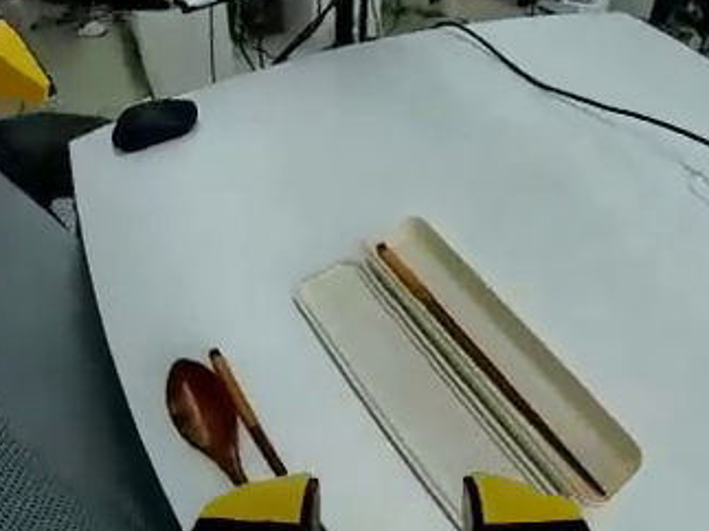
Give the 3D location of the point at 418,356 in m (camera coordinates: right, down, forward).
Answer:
(0.041, 0.059, 0.294)

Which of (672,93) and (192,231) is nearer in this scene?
(192,231)

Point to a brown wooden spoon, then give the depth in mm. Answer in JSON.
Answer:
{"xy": [205, 411], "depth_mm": 254}

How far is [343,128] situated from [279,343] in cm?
25.5

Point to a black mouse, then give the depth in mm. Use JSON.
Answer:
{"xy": [156, 123], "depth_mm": 446}

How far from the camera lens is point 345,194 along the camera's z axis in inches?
15.64

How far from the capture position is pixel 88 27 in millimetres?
3047

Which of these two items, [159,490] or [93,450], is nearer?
[93,450]

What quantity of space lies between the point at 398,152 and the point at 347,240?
0.415 ft

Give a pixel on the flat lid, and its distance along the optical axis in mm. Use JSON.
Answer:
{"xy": [391, 385], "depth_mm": 281}

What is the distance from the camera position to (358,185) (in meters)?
0.41

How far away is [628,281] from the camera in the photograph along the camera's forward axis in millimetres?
333

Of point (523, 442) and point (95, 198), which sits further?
point (95, 198)

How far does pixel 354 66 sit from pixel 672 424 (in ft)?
1.74

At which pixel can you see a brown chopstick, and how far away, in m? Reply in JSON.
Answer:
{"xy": [484, 363], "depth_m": 0.283}

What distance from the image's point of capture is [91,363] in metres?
0.29

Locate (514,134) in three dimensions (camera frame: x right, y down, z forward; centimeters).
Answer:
(17.1, -14.1, 46.5)

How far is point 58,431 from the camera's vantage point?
0.714ft

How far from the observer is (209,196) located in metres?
0.40

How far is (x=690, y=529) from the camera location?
0.20 metres

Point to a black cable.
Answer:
(637,117)

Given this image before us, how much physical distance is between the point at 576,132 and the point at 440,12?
2371 mm

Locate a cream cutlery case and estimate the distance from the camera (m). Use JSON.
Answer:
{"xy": [534, 396], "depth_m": 0.265}
